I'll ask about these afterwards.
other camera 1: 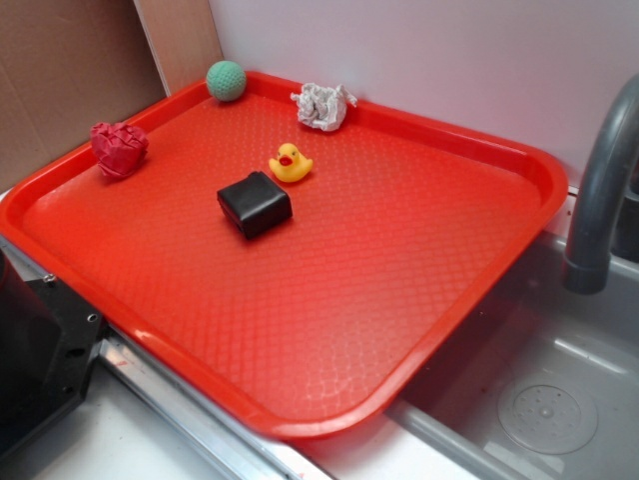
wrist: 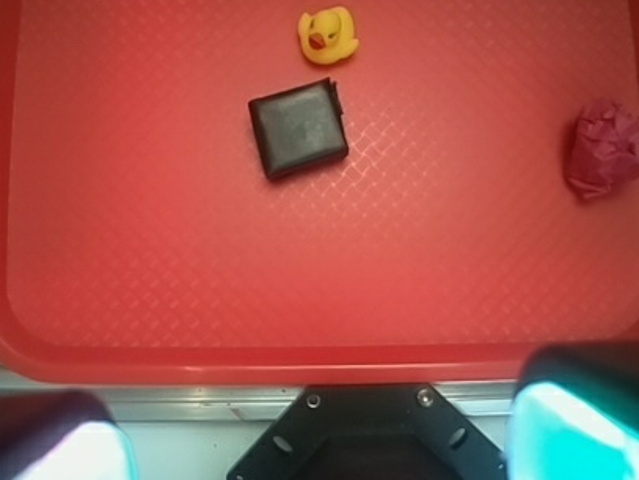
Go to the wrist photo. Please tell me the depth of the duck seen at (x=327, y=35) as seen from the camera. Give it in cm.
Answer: 28.0cm
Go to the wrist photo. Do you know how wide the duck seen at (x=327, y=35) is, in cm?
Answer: 3.2cm
